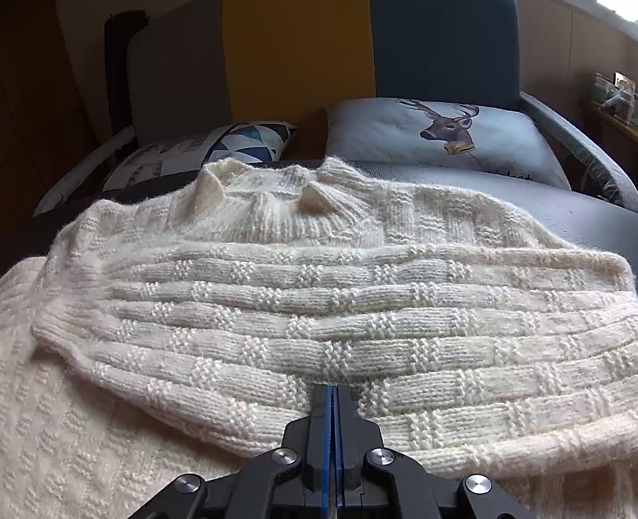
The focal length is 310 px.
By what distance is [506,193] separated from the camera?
9.50 inches

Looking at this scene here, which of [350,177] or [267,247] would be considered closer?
[267,247]

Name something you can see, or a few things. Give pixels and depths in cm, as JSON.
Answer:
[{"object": "triangle-patterned cushion", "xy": [229, 142], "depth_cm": 63.3}, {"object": "cream knitted sweater", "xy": [331, 312], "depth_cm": 14.0}, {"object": "deer cushion", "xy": [446, 134], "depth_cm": 53.1}]

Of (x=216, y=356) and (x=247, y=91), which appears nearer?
(x=216, y=356)

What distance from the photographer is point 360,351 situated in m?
0.119

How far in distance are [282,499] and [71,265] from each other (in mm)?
253

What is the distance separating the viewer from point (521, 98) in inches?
24.15

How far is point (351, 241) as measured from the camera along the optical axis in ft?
0.593

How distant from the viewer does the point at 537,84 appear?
0.767 metres

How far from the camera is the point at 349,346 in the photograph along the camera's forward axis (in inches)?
4.81

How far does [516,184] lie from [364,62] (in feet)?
1.905

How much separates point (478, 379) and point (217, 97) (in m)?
0.904

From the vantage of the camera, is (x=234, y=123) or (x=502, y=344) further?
(x=234, y=123)

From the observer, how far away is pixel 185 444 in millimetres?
106

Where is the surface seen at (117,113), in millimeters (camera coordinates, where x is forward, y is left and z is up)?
(861, 710, 555)

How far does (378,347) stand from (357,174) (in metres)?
0.146

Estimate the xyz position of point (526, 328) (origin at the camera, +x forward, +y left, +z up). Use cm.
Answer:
(11.1, -8.9, -2.6)

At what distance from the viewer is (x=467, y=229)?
0.565 feet
